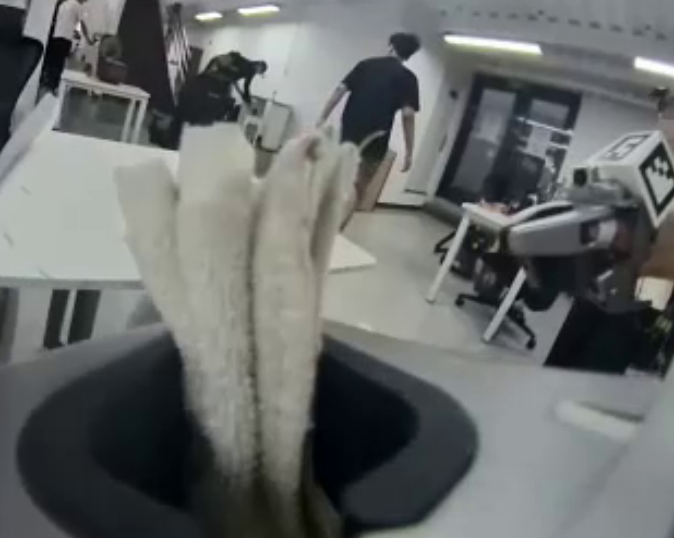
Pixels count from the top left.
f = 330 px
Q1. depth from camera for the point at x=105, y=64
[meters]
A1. 1.94

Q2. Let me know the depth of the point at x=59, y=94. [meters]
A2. 1.68

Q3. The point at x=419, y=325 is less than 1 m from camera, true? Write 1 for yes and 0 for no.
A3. 0

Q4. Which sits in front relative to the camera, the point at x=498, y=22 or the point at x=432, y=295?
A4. point at x=432, y=295

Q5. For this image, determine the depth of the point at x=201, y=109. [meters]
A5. 2.20

